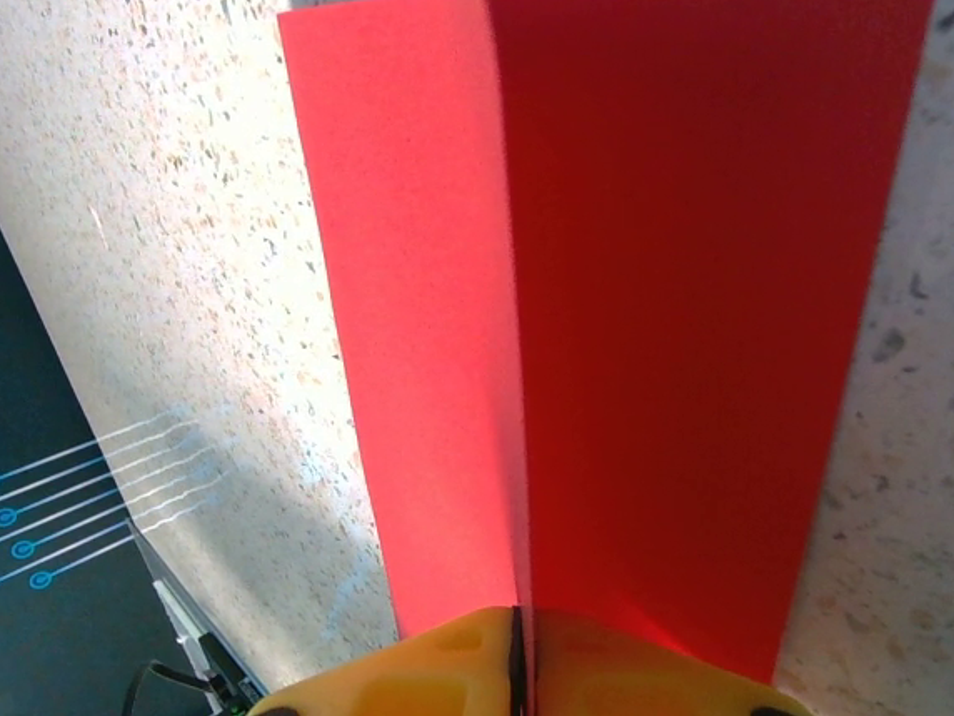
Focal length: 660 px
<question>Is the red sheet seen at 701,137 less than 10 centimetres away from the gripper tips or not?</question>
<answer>Yep</answer>
